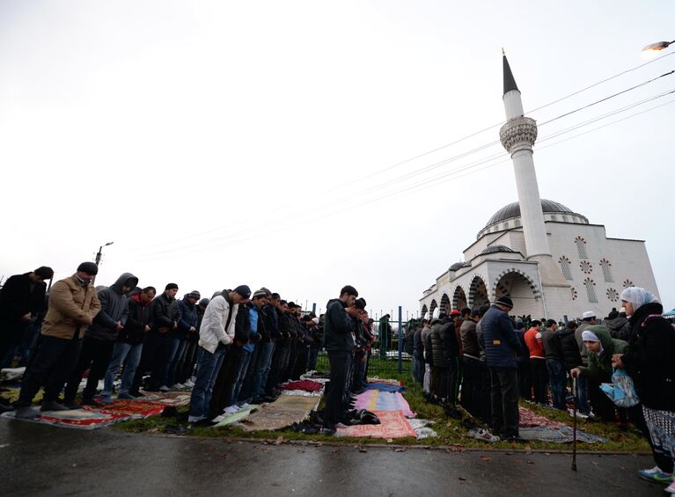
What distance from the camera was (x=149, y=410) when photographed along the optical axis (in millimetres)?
5223

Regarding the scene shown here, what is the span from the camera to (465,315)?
688 centimetres

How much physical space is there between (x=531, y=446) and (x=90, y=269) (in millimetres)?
6815

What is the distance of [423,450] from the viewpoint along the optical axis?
12.9ft

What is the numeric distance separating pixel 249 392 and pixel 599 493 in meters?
5.50

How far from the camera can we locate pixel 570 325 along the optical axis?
7.01 meters

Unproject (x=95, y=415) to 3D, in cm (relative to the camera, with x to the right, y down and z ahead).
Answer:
(-352, 243, 462)

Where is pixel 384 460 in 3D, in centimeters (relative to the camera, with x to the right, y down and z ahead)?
(52, 236, 354)

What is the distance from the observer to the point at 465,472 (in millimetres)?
3297

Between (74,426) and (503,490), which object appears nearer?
(503,490)

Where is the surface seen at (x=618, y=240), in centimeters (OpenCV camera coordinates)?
(3124, -88, 3534)

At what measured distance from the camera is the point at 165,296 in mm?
6773

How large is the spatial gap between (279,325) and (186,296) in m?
2.43

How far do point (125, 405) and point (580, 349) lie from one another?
8.66 meters

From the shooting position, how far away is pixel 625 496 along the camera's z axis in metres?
2.90

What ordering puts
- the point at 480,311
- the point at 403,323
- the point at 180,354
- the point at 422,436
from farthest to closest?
the point at 403,323 > the point at 180,354 > the point at 480,311 > the point at 422,436

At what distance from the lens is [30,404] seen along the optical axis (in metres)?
4.31

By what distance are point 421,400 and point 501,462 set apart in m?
3.96

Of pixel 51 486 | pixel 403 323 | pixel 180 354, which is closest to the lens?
pixel 51 486

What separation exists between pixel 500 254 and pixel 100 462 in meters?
33.7

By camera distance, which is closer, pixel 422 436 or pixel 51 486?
pixel 51 486

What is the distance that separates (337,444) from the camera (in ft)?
13.1

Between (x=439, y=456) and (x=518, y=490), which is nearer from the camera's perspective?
(x=518, y=490)
